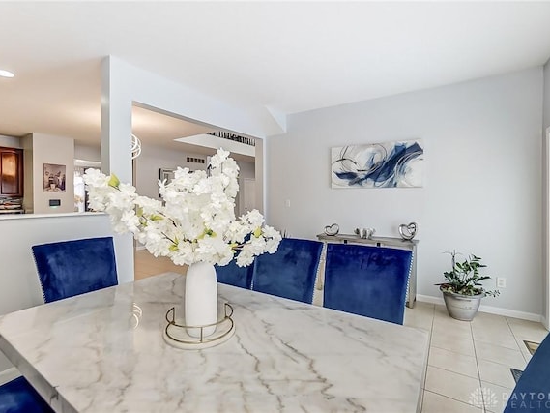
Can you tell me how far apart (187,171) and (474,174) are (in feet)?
11.2

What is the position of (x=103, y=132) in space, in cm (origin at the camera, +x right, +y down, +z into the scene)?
(-149, -65, 262)

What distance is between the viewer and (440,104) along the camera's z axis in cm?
357

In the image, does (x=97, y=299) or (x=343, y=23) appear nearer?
(x=97, y=299)

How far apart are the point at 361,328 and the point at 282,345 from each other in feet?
1.16

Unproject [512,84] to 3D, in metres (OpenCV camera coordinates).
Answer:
(2.43, -1.25, 3.19)

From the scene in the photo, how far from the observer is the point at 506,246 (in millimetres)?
3266

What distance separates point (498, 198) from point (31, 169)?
290 inches

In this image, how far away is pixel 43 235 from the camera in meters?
2.19

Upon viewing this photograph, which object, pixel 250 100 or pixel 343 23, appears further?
pixel 250 100

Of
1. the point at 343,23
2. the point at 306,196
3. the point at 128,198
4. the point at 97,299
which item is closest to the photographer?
the point at 128,198

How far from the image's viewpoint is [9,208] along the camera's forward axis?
5.58 metres

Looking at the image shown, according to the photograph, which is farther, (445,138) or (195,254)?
(445,138)

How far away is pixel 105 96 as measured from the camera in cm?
263

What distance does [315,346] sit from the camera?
109 cm

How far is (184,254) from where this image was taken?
106cm

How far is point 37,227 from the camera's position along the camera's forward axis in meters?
2.16

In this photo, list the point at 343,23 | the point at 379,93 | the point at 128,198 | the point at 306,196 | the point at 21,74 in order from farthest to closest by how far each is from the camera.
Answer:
the point at 306,196 → the point at 379,93 → the point at 21,74 → the point at 343,23 → the point at 128,198

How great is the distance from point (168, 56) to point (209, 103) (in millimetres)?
1062

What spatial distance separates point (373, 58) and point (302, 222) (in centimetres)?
244

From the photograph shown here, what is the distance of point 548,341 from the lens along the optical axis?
73cm

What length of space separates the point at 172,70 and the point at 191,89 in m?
0.50

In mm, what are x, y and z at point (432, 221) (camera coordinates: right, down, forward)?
(1846, 170, 3631)
